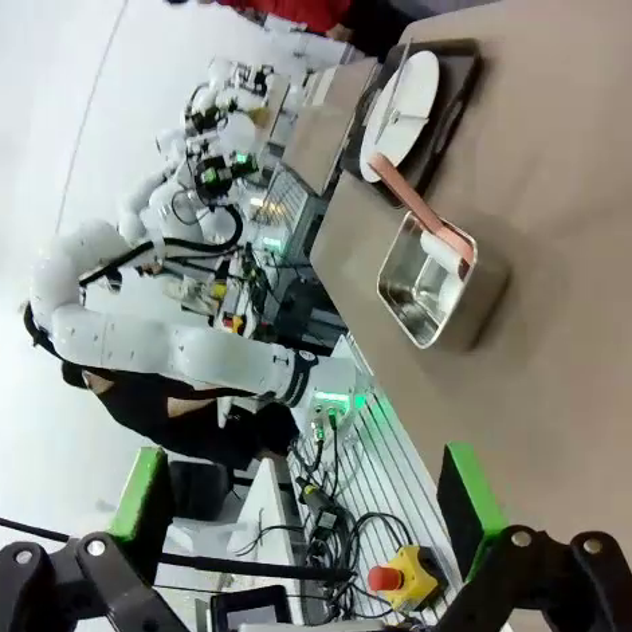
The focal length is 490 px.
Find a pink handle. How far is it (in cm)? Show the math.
Location: (380, 161)
Opposite edges: (371, 157), (472, 261)
Apparent size = sqrt((472 - 371)**2 + (261 - 157)**2) = 145 px
Physical size ~ 14.5 cm
Depth = focal length * physical size / apparent size = 490 * 14.5 / 145 = 49.0 cm
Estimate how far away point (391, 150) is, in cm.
81.0
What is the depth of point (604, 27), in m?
0.386
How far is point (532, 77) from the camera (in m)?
0.497
